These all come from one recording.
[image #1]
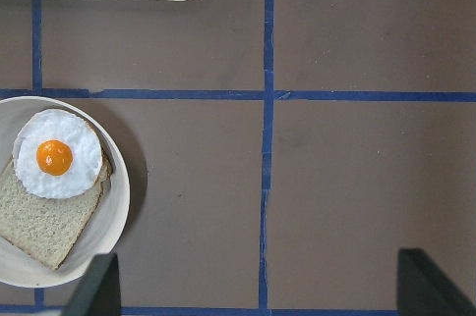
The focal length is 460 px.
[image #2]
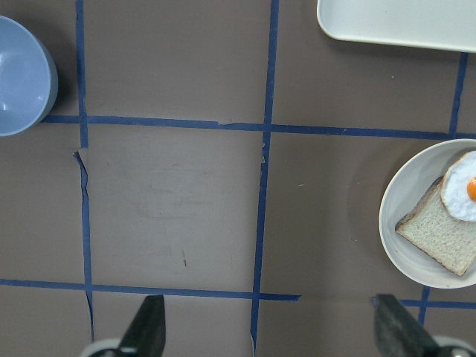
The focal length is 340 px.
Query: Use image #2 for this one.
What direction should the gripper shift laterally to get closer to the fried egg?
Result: right
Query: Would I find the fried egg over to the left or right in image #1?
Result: left
